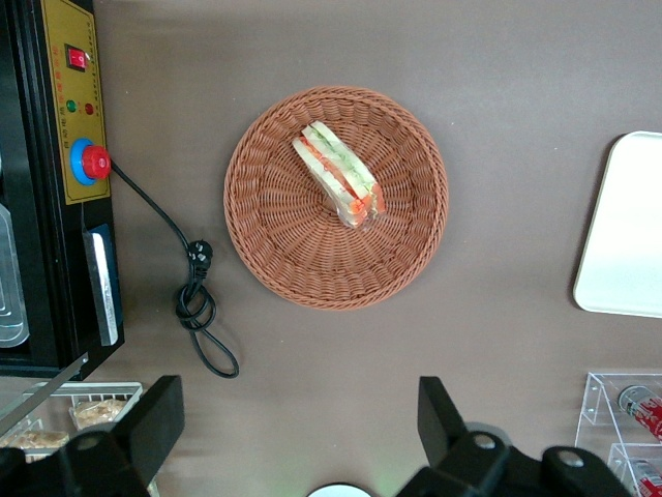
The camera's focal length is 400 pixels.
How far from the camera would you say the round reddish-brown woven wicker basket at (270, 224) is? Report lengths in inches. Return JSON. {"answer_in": 22.6}
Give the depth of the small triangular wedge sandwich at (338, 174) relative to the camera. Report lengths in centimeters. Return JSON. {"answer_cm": 46.6}
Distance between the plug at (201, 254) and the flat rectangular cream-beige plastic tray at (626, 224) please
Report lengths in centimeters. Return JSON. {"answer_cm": 61.2}
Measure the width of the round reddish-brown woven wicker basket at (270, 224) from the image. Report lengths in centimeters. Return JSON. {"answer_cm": 29.1}
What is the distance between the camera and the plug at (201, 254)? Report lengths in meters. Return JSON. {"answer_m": 0.571}
